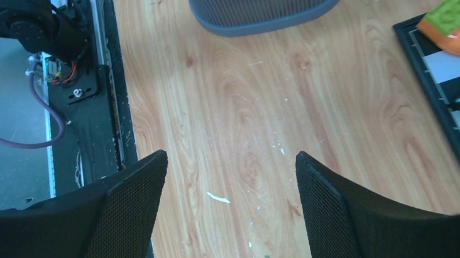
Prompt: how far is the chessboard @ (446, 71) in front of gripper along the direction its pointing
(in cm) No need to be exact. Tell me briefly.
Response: 16 centimetres or so.

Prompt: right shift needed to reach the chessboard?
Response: Yes.

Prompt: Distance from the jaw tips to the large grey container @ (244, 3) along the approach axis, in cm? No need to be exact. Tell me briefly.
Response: 26 centimetres from the fingertips.

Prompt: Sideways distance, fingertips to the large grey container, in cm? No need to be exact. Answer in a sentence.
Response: That's 1 centimetre to the right.

